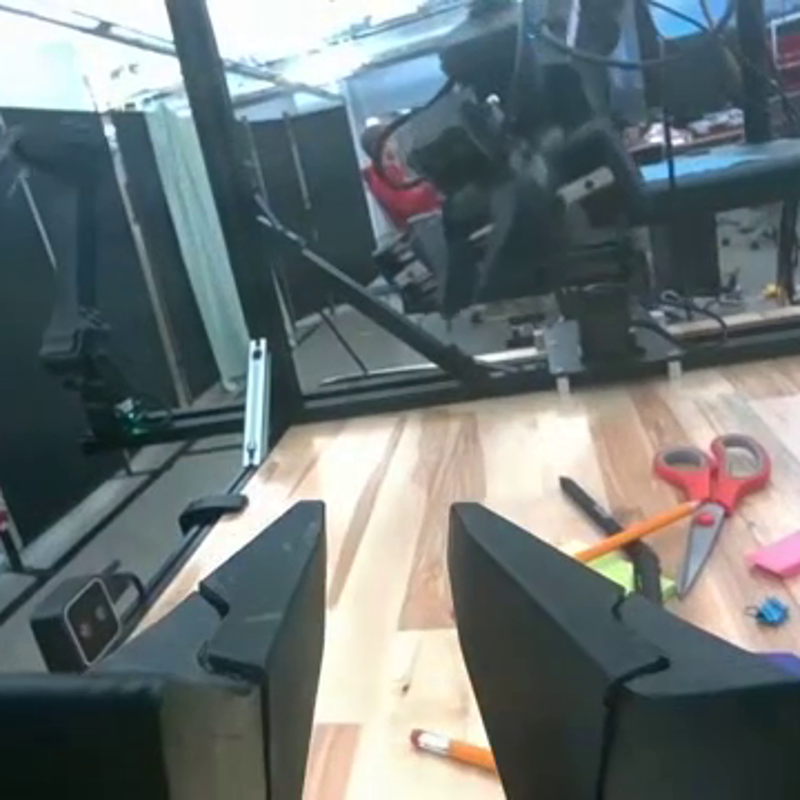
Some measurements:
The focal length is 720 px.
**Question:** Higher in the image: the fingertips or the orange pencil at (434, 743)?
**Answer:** In the image, the fingertips appear higher than the orange pencil at (434, 743).

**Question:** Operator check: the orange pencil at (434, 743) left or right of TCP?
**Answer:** Pretty sure it's right.

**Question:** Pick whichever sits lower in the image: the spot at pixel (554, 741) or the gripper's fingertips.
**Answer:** In the image, the spot at pixel (554, 741) appears lower than the gripper's fingertips.

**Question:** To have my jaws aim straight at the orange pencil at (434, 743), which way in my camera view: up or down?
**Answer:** Direction: down.

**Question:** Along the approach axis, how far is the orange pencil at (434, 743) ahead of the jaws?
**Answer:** Still 15.9 centimeters.

